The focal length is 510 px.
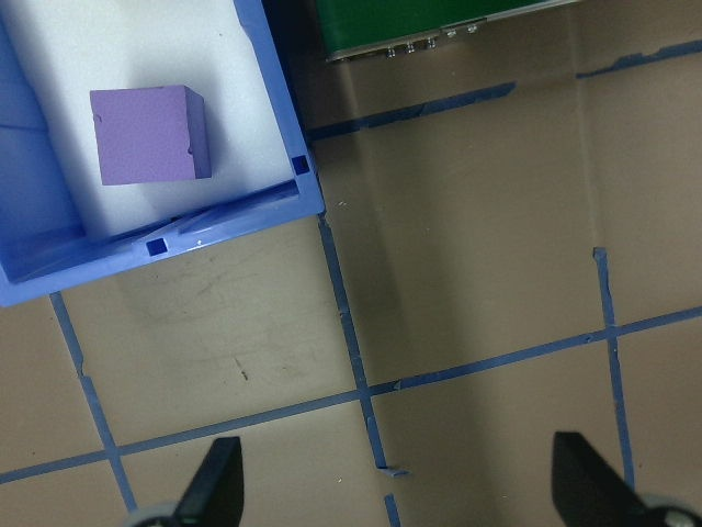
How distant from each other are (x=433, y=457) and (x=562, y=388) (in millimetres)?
139

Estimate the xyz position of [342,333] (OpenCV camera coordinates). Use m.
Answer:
(-0.012, 0.062, 0.458)

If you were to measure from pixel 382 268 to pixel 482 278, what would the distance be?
0.295ft

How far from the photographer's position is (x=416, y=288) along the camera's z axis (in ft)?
1.483

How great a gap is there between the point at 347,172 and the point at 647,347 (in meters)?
0.325

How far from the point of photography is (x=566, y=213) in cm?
44.4

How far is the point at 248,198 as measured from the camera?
398 mm

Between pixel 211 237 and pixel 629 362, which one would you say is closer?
pixel 211 237

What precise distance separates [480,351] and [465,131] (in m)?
0.198

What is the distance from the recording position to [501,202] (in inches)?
17.27

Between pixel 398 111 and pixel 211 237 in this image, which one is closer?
pixel 211 237

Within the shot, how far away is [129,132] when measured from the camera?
330mm

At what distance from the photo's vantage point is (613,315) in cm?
46.7

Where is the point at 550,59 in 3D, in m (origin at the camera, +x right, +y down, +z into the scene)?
(0.159, -0.167, 0.414)

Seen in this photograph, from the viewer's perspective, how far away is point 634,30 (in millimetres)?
412

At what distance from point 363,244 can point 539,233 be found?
0.155 meters

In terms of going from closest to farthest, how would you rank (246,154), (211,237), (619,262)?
1. (211,237)
2. (246,154)
3. (619,262)

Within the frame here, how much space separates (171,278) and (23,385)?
0.558ft

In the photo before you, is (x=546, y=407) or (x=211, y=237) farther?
(x=546, y=407)

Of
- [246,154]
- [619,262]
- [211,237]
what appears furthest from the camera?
[619,262]

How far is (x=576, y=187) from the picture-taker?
0.439 metres

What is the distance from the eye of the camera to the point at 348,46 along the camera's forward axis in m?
0.348

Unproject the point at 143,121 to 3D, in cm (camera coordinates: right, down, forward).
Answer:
(-13.8, -9.2, 32.9)
